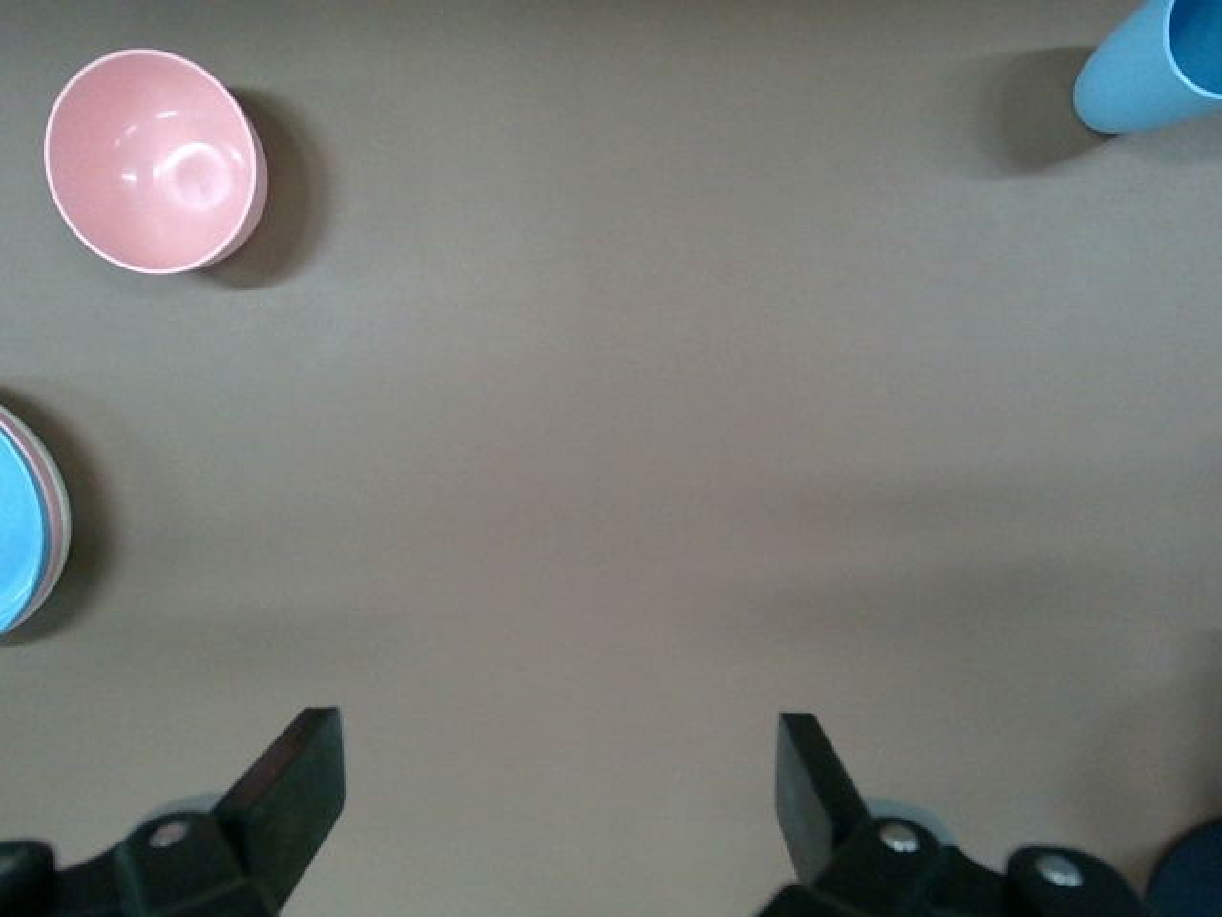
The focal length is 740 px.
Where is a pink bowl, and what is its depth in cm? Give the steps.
Location: (155, 161)
Endpoints: (59, 209), (245, 116)
Size in pixels = √((245 - 59)² + (209 - 116)²) = 208 px
True size ≈ 13.4 cm
Depth = focal length × true size / size in pixels = 740 × 13.4 / 208 = 47.7 cm
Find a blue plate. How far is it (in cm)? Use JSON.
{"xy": [23, 524], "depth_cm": 53.6}
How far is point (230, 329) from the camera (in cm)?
53.0
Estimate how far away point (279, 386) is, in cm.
53.4
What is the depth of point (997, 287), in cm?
50.9
